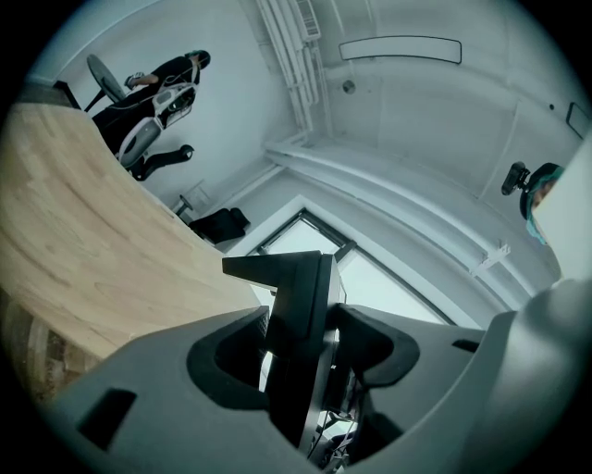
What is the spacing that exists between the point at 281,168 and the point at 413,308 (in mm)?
2550

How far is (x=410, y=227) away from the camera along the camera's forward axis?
1134 millimetres

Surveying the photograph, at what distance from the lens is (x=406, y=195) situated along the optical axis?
2.882 feet

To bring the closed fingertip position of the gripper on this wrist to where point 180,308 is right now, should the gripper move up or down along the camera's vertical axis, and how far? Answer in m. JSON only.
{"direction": "down", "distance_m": 0.155}

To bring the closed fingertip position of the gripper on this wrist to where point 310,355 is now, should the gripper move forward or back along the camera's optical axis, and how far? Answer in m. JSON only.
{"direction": "back", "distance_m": 0.038}

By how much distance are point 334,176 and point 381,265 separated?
1096 mm

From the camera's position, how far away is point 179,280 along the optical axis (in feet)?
1.251

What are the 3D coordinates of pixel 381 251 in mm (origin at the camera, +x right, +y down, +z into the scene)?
(799, 137, 1255)

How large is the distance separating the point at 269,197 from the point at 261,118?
1.364 m

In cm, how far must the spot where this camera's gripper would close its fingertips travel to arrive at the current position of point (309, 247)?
168.9

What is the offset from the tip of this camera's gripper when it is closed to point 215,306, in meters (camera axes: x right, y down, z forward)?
(-0.333, 0.217, 0.354)

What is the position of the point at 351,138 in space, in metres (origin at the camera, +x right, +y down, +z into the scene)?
(0.912, -1.769, 2.116)

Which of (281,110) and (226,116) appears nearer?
(226,116)

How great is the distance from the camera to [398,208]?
101.7 centimetres

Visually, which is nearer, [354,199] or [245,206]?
[354,199]

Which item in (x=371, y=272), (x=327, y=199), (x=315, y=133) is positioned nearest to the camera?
(x=371, y=272)

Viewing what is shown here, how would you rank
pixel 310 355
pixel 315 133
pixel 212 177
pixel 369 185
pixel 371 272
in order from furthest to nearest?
1. pixel 315 133
2. pixel 212 177
3. pixel 371 272
4. pixel 369 185
5. pixel 310 355

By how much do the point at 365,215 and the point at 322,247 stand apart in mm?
648

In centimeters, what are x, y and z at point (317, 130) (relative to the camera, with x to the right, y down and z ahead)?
(34.1, -203.8, 229.4)

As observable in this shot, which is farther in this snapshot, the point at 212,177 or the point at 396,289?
the point at 212,177

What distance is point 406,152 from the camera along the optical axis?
1.548 metres

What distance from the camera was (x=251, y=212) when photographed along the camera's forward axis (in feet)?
6.472

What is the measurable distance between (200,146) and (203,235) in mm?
1484

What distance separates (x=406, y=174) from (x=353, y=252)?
1212mm

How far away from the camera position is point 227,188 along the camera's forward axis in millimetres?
2181

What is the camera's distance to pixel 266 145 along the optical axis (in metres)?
2.022

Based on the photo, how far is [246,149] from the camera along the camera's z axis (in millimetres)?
2027
